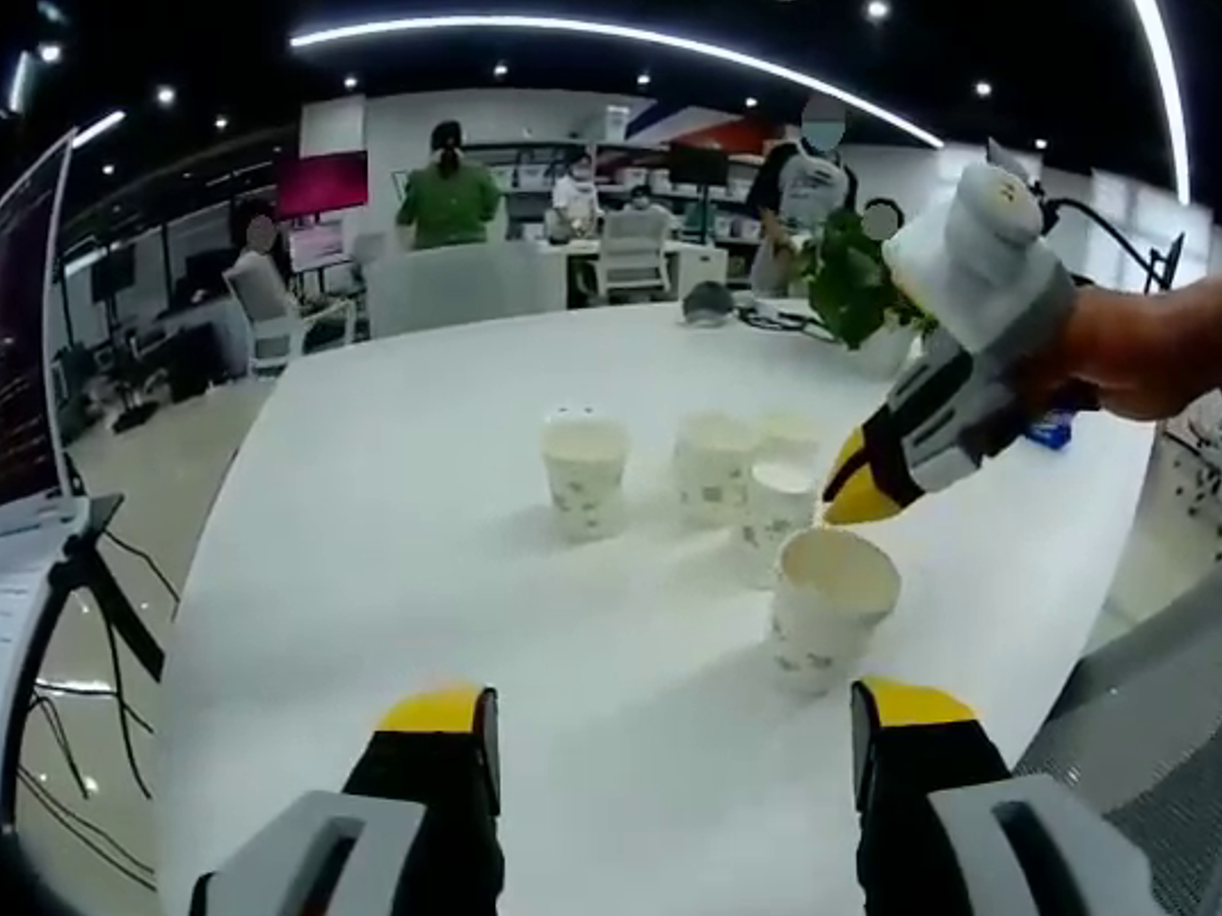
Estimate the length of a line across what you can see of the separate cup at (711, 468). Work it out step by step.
True span ≈ 10.0 cm
Edges: (700, 521), (723, 414)
Apparent span = √((723 − 700)² + (521 − 414)²) = 109 px
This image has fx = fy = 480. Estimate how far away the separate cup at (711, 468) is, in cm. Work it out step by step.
Depth = focal length × true span ÷ apparent span = 480 × 10.0 ÷ 109 = 44.0 cm
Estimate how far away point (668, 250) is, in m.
2.834
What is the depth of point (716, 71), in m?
3.571
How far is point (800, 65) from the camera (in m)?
3.106
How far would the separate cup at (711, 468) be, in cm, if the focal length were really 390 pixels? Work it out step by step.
Depth = focal length × true span ÷ apparent span = 390 × 10.0 ÷ 109 = 35.8 cm
